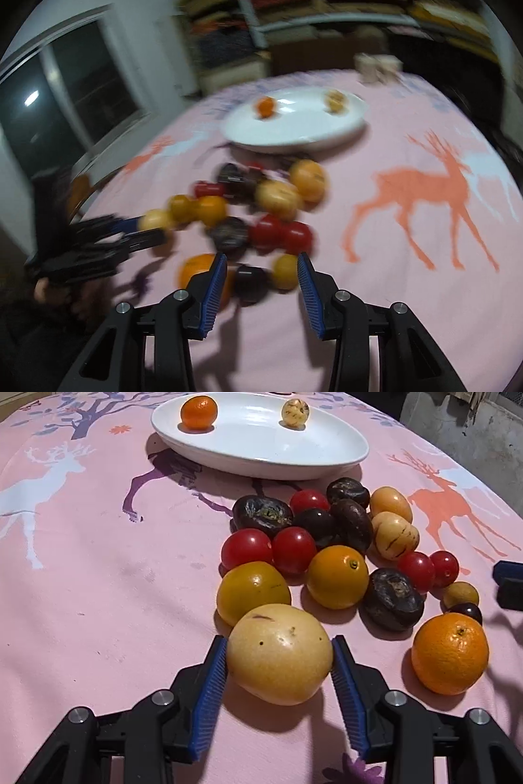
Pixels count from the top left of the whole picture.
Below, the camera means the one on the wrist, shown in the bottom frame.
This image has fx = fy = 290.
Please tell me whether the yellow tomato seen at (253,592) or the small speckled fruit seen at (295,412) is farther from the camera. the small speckled fruit
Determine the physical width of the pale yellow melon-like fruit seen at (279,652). about 1.6 in
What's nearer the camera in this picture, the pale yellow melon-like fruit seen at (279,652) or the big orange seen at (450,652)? the pale yellow melon-like fruit
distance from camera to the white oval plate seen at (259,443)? about 12.5 in
